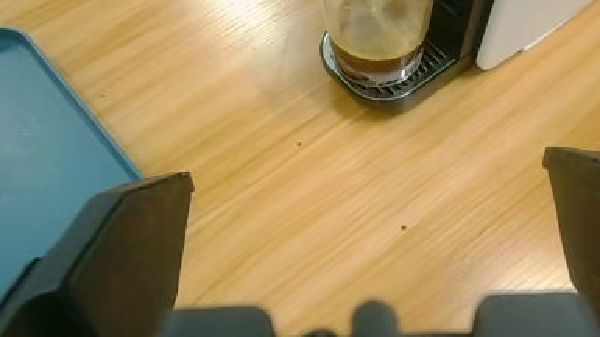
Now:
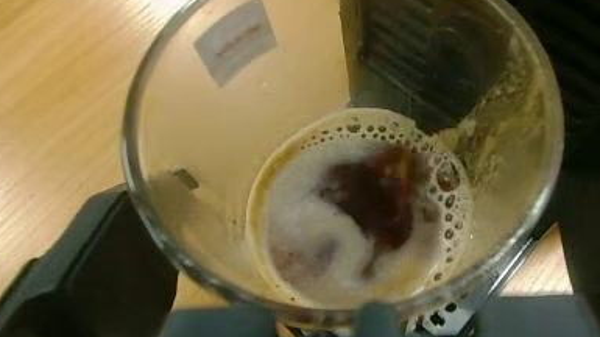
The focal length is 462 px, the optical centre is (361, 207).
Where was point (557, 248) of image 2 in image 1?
[472, 81]
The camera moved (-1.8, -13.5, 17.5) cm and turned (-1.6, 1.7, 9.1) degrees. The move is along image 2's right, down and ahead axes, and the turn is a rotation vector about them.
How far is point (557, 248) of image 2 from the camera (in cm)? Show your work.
In image 1: (472, 81)
Lens distortion: small
Corrected for the turn = (472, 81) rotated by (1.6, -1.7, -9.1) degrees = (436, 53)
Parallax in y = 53 - 248 = -195 px
Pixels from centre = 53 - 207 = -154 px
Depth = (focal length × move down - pixels from centre × move ahead) / parallax = (462 × (-13.5) - (-154) × 17.5) / (-195) = (-6237 - (-2695)) / (-195) = -3542 / (-195) = 18.2 cm
